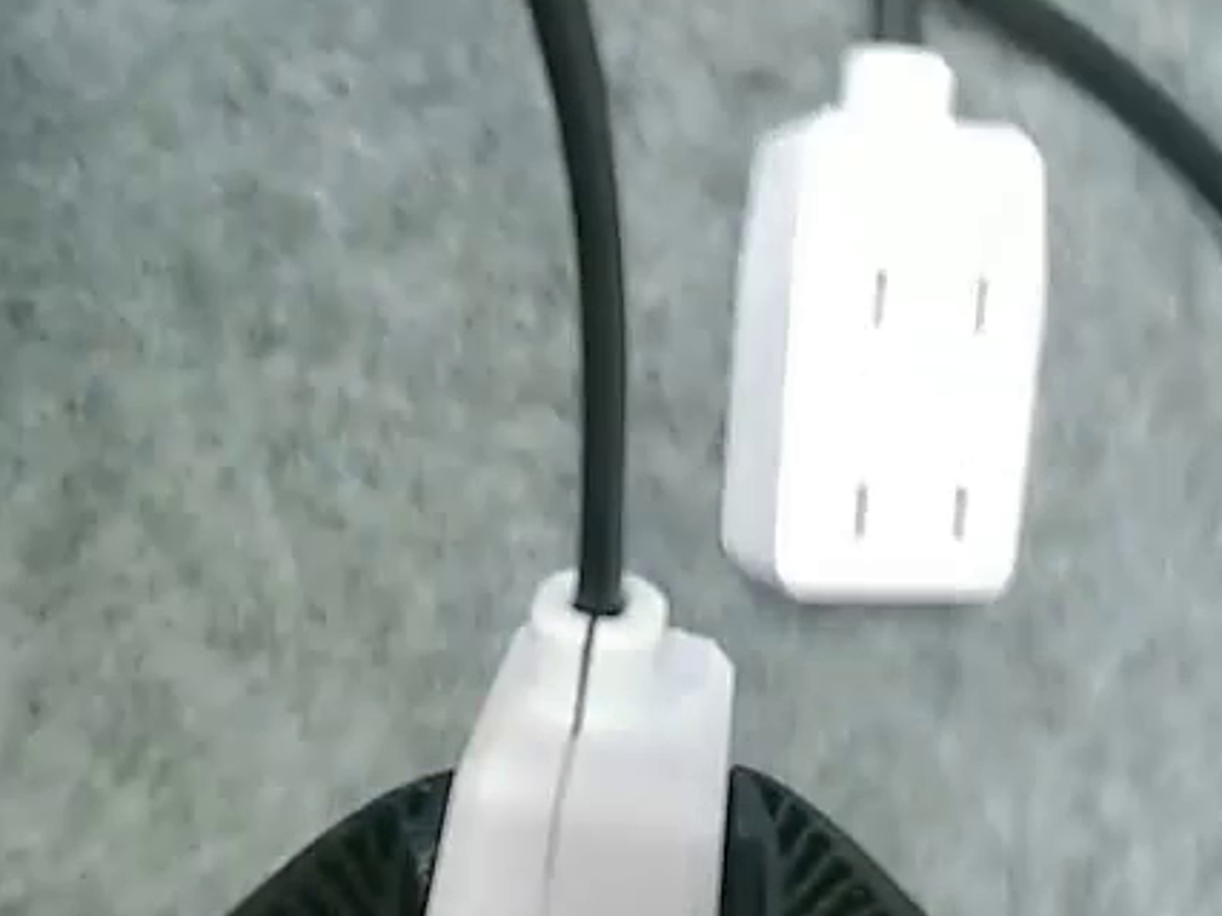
(1) Is the white double outlet socket more than 2in wide, edge to edge?
Solution: No.
(2) Give an estimate of the overall length of the white double outlet socket. (Unit: inches)
Solution: 2.3
(3) How much distance lies between the white plug @ (573, 888) and the white double outlet socket @ (891, 364), point to point (inches)?
Solution: 2.5
(4) Which is nearer in depth, the white plug or the white double outlet socket?
Solution: white plug
